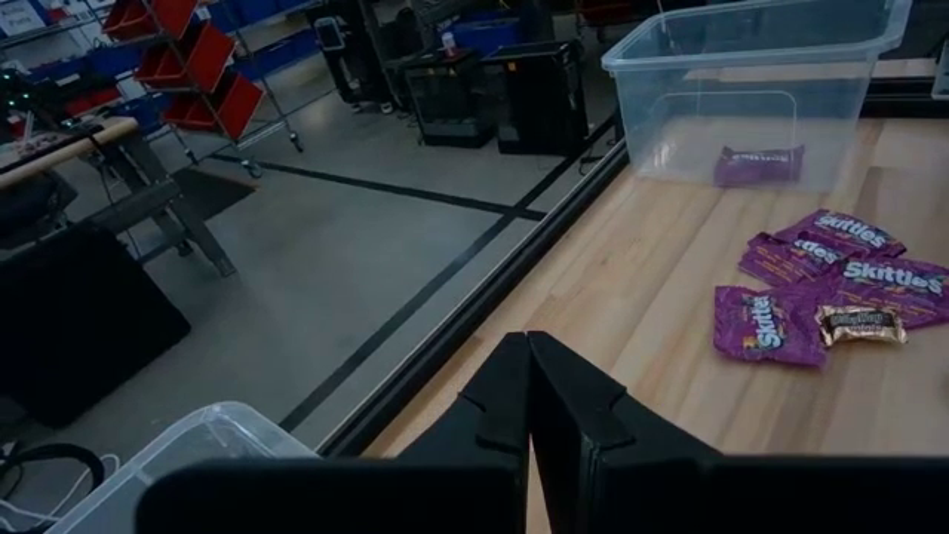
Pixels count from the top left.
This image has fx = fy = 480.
Is it necessary for the topmost purple packet at [838, 227] to move right to become aligned with the motionless gripper? Reply YES or NO.
NO
Is the purple candy packet at [779, 261] positioned on the left of my jaws? Reply YES or NO.
NO
